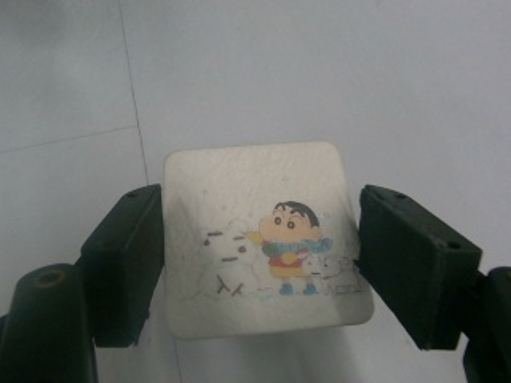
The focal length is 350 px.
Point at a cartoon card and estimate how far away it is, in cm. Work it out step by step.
Location: (262, 276)
Endpoints: (167, 246), (357, 232)
Size in the image = √((357 − 167)² + (246 − 232)²) = 191 px
True size ≈ 4.7 cm
Depth = focal length × true size / size in the image = 350 × 4.7 / 191 = 8.6 cm
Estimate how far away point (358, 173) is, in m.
0.151
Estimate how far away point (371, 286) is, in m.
0.083
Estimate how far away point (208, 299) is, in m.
0.081
